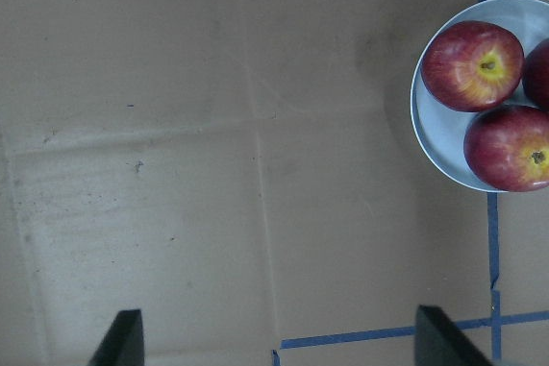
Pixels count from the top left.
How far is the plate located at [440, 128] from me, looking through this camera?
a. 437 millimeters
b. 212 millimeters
a
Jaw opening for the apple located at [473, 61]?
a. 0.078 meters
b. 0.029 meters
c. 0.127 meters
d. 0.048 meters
a
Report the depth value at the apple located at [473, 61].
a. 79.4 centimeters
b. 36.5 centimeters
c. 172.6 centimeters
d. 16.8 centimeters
b
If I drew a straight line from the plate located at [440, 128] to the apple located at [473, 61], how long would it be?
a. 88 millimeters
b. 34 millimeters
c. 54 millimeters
a
